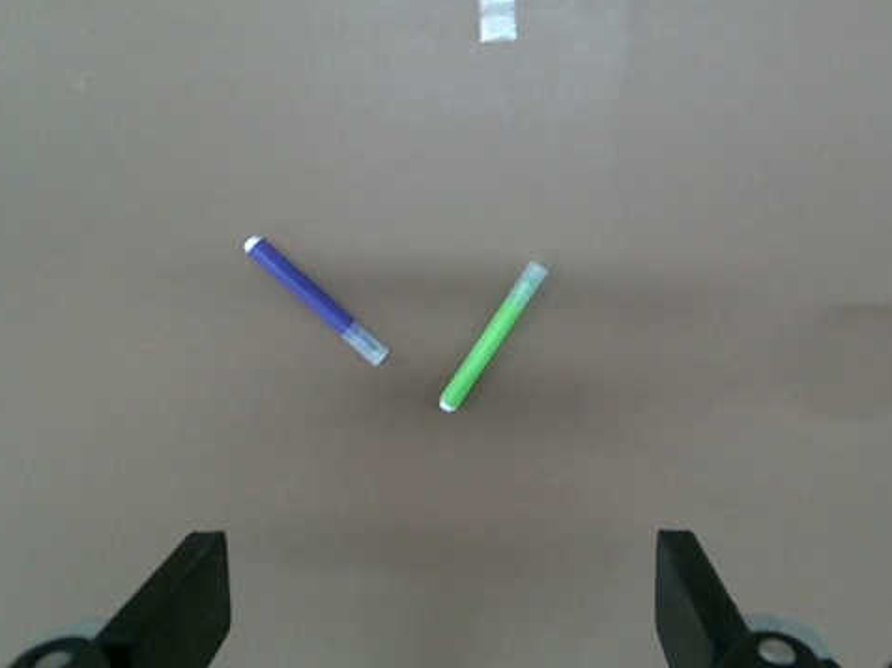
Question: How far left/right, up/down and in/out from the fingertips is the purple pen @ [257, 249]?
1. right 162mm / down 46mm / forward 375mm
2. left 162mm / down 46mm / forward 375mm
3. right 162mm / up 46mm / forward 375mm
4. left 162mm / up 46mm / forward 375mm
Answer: 4. left 162mm / up 46mm / forward 375mm

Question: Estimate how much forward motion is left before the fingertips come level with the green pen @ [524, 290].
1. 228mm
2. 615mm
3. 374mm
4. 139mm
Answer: 3. 374mm

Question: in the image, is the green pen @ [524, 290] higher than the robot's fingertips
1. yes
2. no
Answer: 1. yes

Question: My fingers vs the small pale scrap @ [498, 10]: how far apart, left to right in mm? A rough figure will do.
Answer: right 15mm

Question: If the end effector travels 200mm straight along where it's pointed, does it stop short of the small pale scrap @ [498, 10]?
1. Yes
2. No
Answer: 1. Yes

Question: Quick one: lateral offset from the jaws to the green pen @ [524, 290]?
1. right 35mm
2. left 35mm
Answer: 1. right 35mm

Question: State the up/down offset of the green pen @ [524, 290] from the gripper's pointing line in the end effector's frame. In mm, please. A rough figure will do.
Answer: up 16mm

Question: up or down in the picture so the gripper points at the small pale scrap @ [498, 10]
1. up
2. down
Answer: 1. up

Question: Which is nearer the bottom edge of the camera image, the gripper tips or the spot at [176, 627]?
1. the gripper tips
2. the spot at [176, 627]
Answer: 2. the spot at [176, 627]

